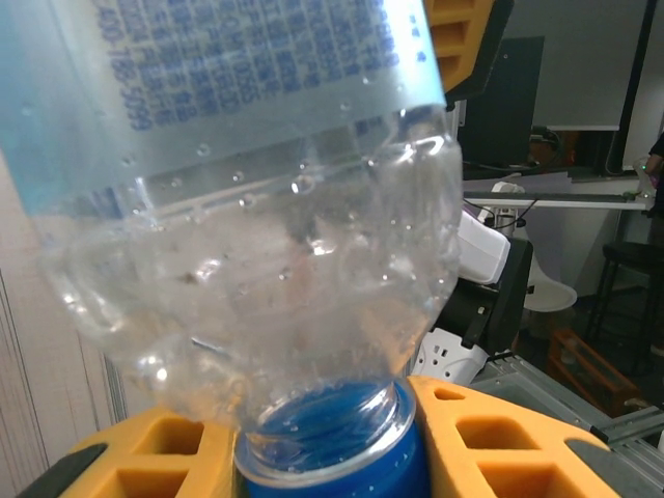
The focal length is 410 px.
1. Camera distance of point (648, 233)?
207.7 centimetres.
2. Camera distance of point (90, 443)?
6.4 centimetres.
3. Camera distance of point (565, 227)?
196.8 centimetres.
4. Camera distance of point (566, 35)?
164.8 centimetres.
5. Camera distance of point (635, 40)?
177.4 centimetres.
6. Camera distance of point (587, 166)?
186.0 centimetres.
